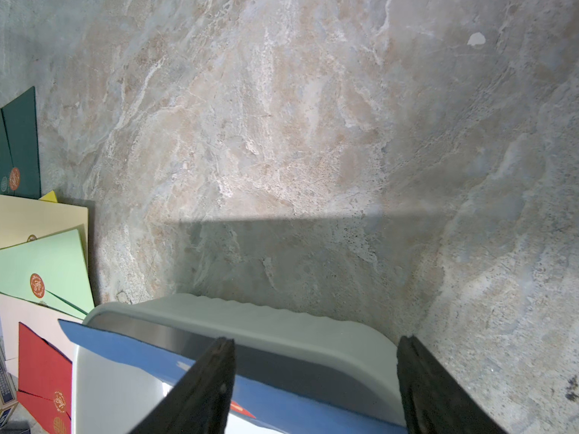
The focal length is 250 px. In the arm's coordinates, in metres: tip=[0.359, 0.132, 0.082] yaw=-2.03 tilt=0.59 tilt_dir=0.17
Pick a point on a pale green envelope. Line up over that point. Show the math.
Pale green envelope: at (49, 257)
Where the gripper would land: (357, 287)
Gap right in the image ≈ -0.365 m
Gap up in the image ≈ -0.010 m, after correcting for the viewing angle (in raw pixels, the point is above the landing spot)
Image right, in the arm's axes = (cos(yaw), sin(yaw)) = (cos(-2.03), sin(-2.03)) = (-0.443, -0.896)
Image up, in the arm's axes = (-sin(yaw), cos(yaw)) = (0.896, -0.443)
Move = gap right × image right + gap up × image up = -0.365 × (-0.443, -0.896) + (-0.010) × (0.896, -0.443) = (0.153, 0.331) m
Goal = tip + move = (0.359, 0.132) + (0.153, 0.331) = (0.512, 0.463) m
Distance to move = √(0.153² + 0.331²) = 0.365 m
Already lined up (within 0.02 m)? 0.365 ≥ 0.02, so no
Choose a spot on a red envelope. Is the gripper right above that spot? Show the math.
Red envelope: at (44, 365)
Where the gripper would land: (357, 287)
Gap right in the image ≈ -0.390 m
Gap up in the image ≈ -0.137 m
Image right, in the arm's axes = (cos(yaw), sin(yaw)) = (cos(-2.03), sin(-2.03)) = (-0.443, -0.896)
Image up, in the arm's axes = (-sin(yaw), cos(yaw)) = (0.896, -0.443)
Move = gap right × image right + gap up × image up = -0.390 × (-0.443, -0.896) + (-0.137) × (0.896, -0.443) = (0.050, 0.410) m
Goal = tip + move = (0.359, 0.132) + (0.050, 0.410) = (0.409, 0.542) m
Distance to move = √(0.050² + 0.410²) = 0.413 m
Lined up (within 0.02 m)? 0.413 ≥ 0.02, so no
